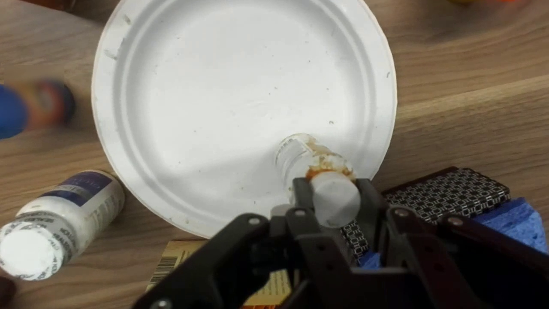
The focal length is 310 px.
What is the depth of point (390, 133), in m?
0.237
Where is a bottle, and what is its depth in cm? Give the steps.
Position in the image: (52, 231)
Opposite edges: (39, 197), (81, 252)
Apparent size = sqrt((81 - 39)^2 + (252 - 197)^2) = 69 px
Physical size ≈ 4.4 cm
Depth = focal length * physical size / apparent size = 310 * 4.4 / 69 = 19.8 cm
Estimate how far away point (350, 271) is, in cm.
8.8
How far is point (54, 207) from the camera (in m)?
0.194
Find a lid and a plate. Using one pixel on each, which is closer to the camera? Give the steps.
Lid: at (336, 194), depth ≈ 15.6 cm
Plate: at (227, 74), depth ≈ 23.8 cm
Comparison: 15.6 < 23.8
Closer: lid
